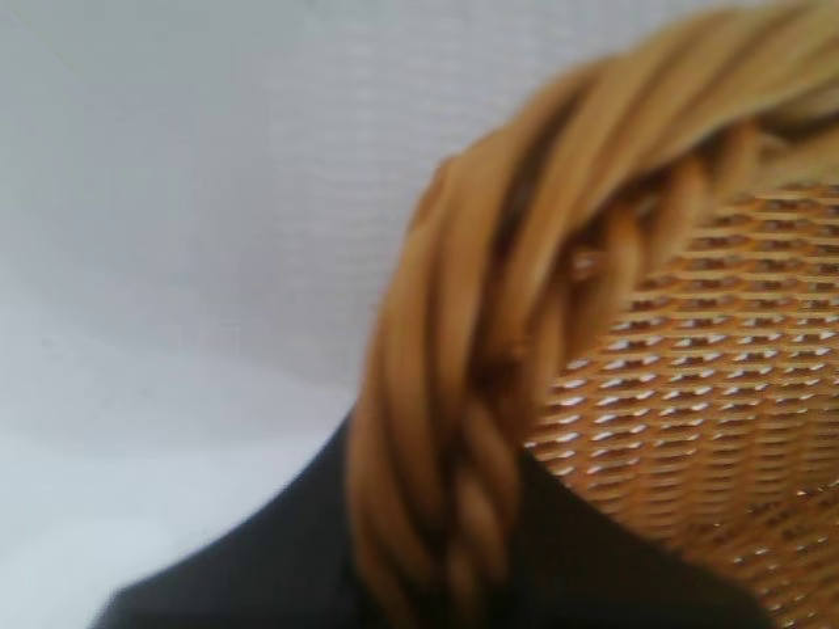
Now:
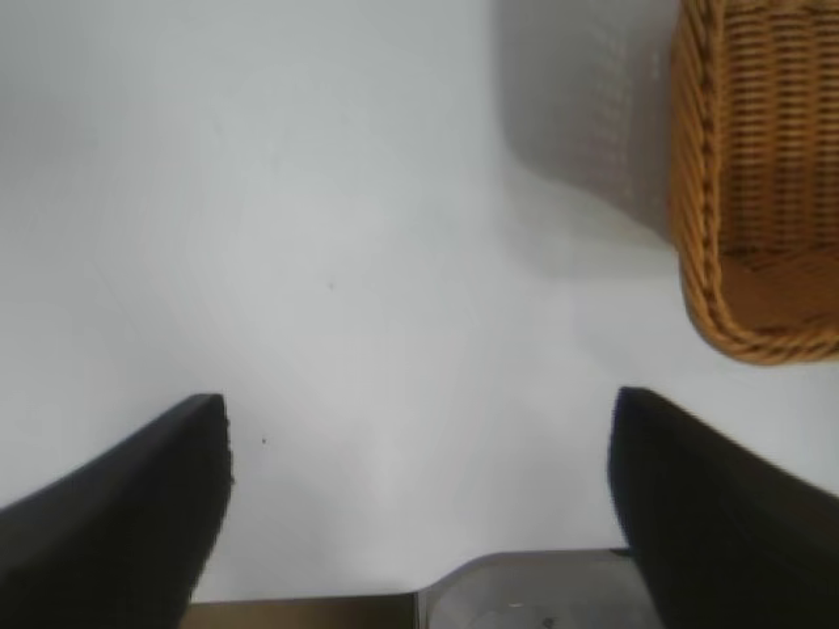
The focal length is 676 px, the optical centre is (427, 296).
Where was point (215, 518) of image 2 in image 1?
on the gripper
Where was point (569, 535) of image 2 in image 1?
out of view
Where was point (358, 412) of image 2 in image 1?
out of view
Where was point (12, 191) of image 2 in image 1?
out of view
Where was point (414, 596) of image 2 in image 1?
out of view
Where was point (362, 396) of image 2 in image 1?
out of view
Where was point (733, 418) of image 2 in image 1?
out of view
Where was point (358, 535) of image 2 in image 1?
out of view
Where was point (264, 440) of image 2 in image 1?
out of view
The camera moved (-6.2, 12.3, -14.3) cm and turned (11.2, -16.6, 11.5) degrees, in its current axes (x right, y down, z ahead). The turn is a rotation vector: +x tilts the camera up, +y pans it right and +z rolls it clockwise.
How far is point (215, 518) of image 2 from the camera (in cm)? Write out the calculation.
Same point in image 1: it moves with the camera, so can't triangulate
Depth by eye ≈ 11.6 cm
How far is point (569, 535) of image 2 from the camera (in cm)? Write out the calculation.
Same point in image 1: out of view, so can't triangulate
Depth by eye ≈ 38.9 cm
